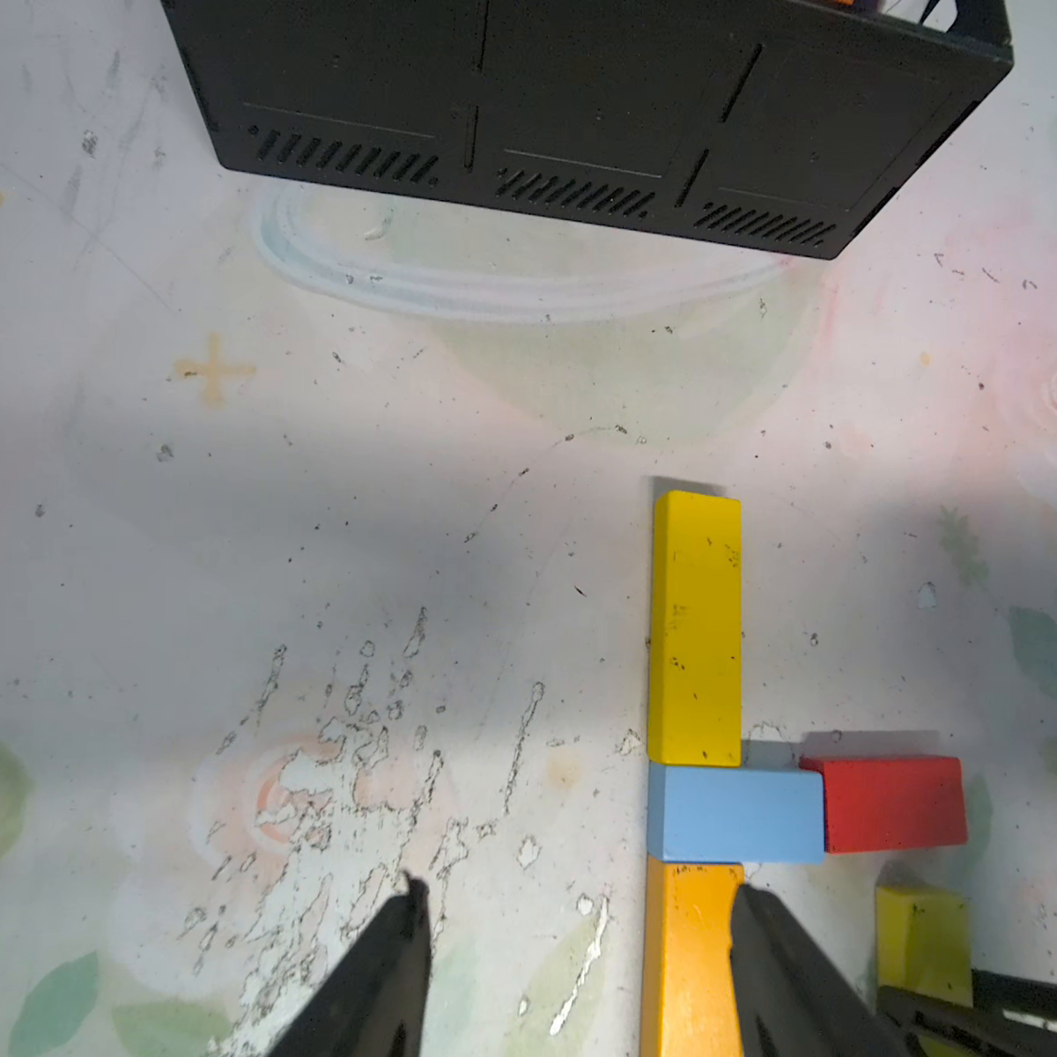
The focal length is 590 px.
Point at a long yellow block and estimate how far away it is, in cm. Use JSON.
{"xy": [694, 631], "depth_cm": 20.8}
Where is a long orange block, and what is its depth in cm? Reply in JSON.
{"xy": [690, 963], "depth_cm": 18.9}
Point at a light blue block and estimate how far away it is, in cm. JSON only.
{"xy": [737, 814], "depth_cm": 19.9}
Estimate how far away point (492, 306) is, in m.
0.224
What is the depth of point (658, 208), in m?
0.235
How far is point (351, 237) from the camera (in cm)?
21.5
